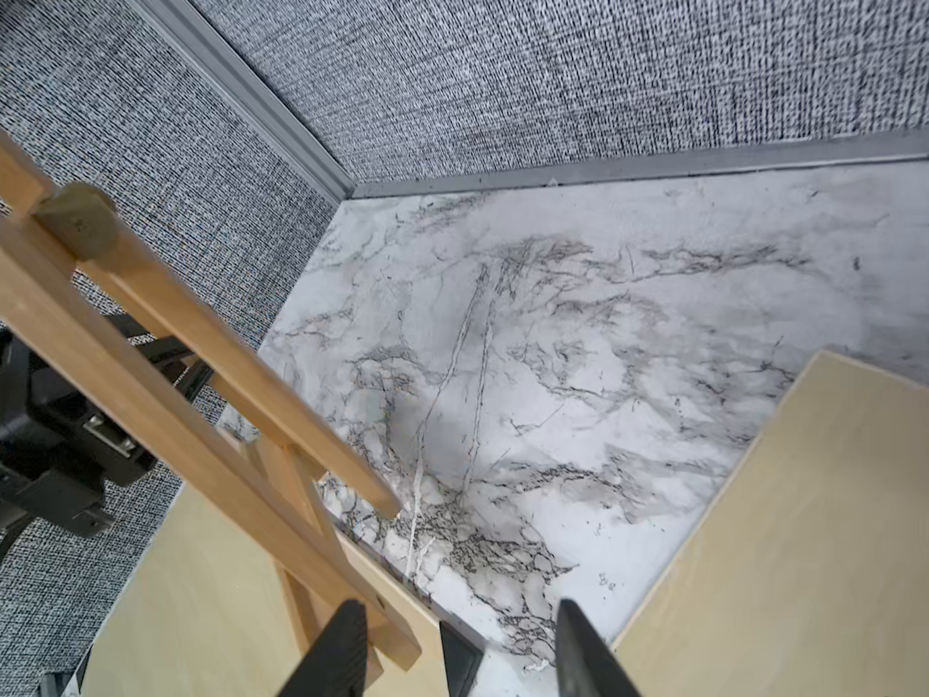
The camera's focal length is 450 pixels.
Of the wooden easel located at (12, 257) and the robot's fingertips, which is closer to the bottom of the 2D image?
The robot's fingertips.

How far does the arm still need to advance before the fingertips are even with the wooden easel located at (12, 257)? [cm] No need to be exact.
4 centimetres.

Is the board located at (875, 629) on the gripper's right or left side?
Right.

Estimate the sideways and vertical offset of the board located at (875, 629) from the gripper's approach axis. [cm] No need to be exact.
Right by 17 centimetres, then down by 9 centimetres.

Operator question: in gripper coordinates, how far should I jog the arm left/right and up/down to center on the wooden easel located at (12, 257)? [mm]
Left by 107 millimetres, then up by 63 millimetres.

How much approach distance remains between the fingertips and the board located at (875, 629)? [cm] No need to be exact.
6 centimetres.

